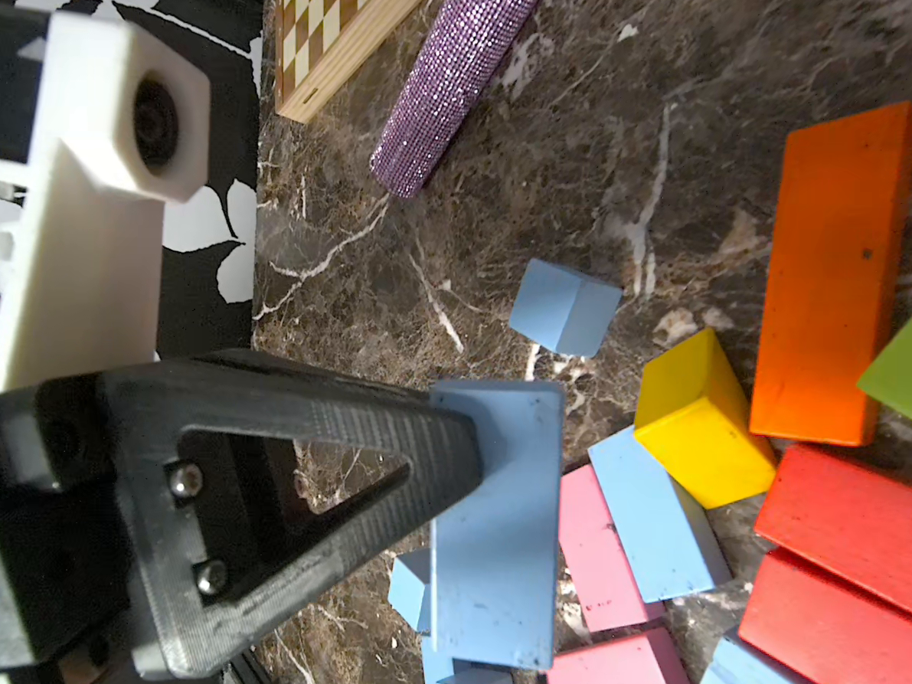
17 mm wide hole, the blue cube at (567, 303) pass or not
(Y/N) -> N
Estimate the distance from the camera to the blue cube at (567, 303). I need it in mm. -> 212 mm
